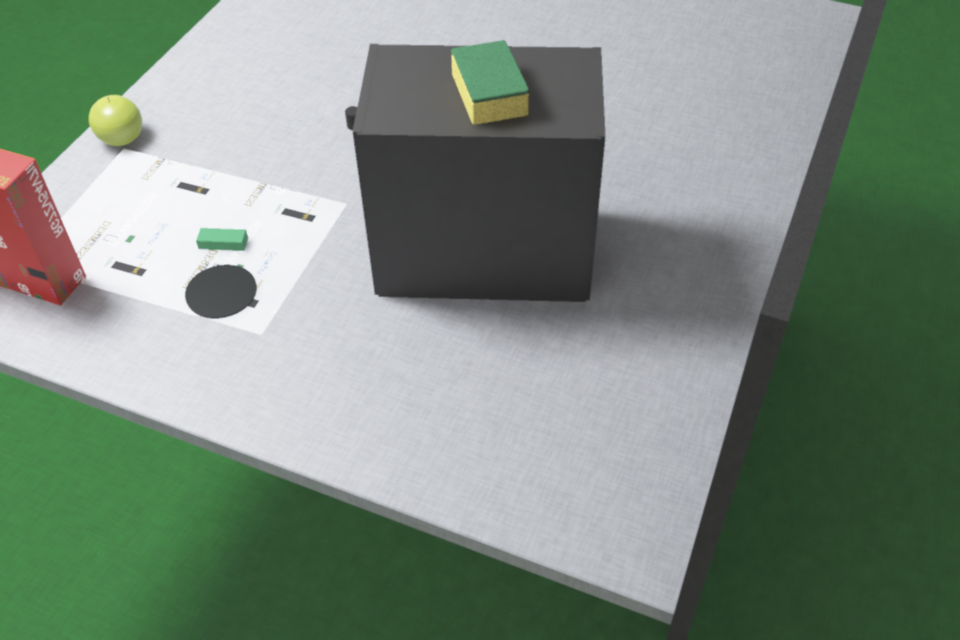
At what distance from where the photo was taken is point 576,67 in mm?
1284

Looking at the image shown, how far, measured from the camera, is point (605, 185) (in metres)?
1.56

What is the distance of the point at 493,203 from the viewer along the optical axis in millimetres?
1279

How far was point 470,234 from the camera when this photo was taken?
1321mm

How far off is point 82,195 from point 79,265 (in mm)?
178

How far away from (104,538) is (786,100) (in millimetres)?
1529

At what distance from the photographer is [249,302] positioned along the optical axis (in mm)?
1411

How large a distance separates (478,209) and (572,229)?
121mm

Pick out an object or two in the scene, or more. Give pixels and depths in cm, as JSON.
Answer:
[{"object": "coaster", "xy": [220, 291], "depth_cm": 142.5}]

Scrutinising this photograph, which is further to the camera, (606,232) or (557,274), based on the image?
(606,232)

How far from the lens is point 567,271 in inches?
53.71

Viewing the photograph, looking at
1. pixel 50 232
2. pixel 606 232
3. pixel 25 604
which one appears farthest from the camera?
pixel 25 604

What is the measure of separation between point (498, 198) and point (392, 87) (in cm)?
18.5

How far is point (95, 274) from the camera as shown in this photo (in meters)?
1.46

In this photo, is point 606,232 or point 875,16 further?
point 606,232

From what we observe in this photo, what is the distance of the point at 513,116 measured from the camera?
3.994 ft

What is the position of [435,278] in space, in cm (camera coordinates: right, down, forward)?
(-5.9, -5.5, 138.6)

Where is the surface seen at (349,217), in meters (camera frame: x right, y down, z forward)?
(-0.190, -0.149, 1.522)
